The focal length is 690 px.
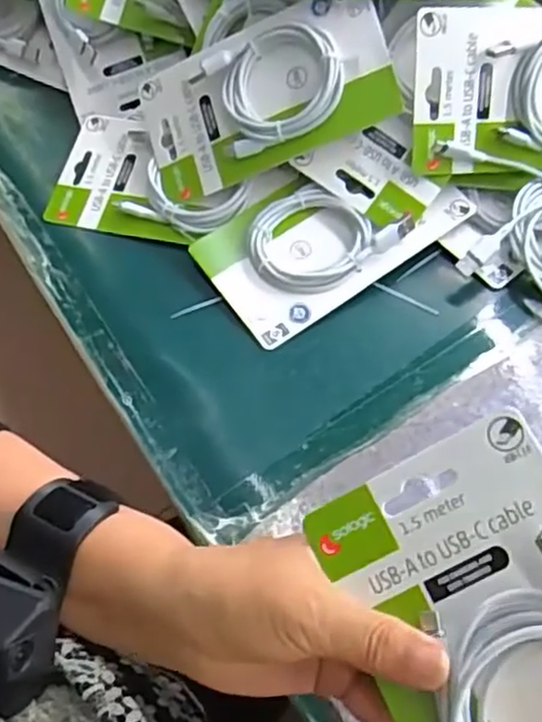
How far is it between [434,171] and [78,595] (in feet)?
1.110

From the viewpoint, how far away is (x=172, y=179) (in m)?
0.514

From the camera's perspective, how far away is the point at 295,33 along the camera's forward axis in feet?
1.509

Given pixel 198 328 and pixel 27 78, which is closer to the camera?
pixel 198 328

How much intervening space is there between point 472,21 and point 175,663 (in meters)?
0.406

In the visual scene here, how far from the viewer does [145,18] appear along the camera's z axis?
1.805ft

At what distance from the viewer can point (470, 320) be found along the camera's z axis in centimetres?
44.7

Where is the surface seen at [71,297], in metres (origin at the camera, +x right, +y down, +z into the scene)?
(-0.136, -0.044, 0.481)

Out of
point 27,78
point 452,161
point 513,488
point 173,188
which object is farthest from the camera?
point 27,78

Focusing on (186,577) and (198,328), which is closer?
(186,577)

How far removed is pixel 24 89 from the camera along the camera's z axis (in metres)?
0.620

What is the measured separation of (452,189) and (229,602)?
12.87 inches

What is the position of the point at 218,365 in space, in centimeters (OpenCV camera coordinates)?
(-3.3, 0.3, 44.3)

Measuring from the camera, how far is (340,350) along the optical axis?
1.448ft

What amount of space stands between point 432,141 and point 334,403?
0.185 meters

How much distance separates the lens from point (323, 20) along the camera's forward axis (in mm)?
462

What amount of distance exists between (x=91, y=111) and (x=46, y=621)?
0.421 metres

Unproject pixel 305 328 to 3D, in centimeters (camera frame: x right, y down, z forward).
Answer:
(2.3, -2.1, 45.1)

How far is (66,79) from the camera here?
583 millimetres

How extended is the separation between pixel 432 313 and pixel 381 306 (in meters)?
0.034

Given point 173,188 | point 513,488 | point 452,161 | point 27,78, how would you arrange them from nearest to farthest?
point 513,488 → point 452,161 → point 173,188 → point 27,78

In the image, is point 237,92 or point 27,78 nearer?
point 237,92

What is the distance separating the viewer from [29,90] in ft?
2.023
